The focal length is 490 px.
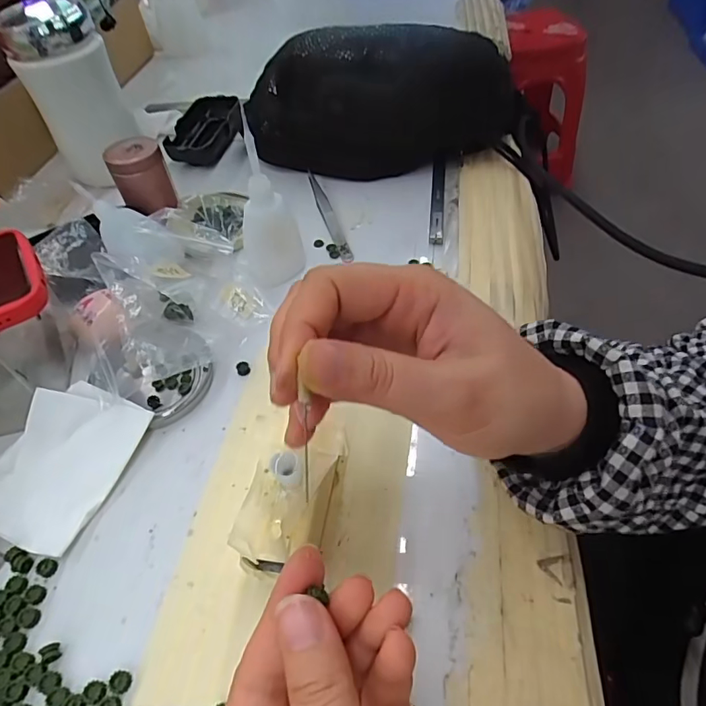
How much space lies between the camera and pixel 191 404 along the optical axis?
31.2cm

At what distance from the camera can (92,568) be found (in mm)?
251

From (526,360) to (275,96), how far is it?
356mm

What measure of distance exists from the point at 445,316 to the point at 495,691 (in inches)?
6.40

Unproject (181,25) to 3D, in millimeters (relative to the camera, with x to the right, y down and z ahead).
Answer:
(-247, -473, 703)

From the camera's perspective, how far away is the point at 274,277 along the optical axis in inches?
14.44

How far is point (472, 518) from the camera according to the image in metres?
0.253

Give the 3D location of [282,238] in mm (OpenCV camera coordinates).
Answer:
(-51, -83, 353)

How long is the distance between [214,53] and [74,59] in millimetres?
425

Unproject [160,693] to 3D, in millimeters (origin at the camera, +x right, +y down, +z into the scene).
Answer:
(-85, 150, 215)

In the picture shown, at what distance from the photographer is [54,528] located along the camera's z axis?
0.260 meters

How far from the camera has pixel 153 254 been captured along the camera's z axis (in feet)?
1.207

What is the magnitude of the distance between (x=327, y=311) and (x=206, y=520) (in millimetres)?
159

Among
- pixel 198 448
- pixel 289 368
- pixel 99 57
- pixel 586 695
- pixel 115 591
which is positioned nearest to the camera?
pixel 289 368

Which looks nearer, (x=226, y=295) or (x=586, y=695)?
(x=586, y=695)

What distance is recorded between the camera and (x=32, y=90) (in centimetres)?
41.7

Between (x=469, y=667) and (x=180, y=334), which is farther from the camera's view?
(x=180, y=334)

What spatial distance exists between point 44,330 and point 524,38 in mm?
1698

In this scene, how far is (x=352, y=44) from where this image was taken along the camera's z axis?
1.448 feet

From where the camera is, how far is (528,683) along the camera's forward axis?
0.208 meters

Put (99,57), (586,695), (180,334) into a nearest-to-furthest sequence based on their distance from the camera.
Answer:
(586,695), (180,334), (99,57)

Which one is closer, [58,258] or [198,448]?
[198,448]

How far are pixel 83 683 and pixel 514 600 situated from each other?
0.654 ft
